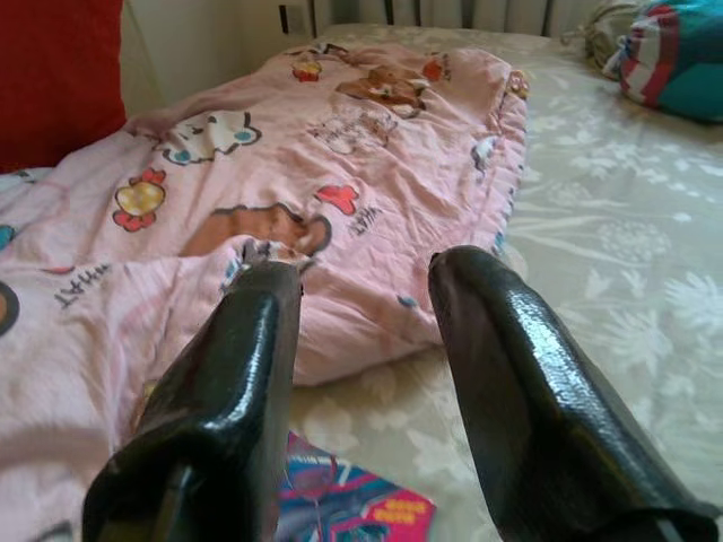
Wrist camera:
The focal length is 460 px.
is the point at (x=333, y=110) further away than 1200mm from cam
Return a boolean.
False
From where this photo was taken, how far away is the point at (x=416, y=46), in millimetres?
1044mm
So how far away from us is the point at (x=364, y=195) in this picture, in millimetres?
587mm
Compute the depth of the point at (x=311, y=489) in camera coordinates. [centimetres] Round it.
33cm
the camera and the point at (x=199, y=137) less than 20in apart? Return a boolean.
False
